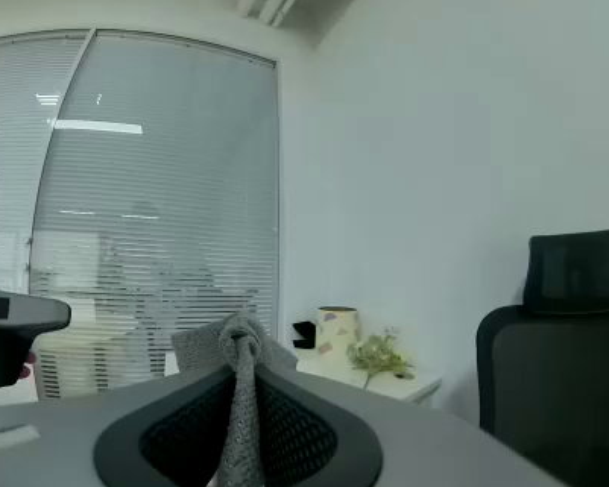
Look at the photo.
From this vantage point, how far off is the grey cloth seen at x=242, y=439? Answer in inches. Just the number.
2.8
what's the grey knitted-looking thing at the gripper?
a piece of cloth
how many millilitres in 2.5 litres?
2500 mL
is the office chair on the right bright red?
no, it's black
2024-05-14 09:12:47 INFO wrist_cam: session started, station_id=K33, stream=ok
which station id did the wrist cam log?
K33
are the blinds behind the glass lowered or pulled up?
The blinds are lowered.
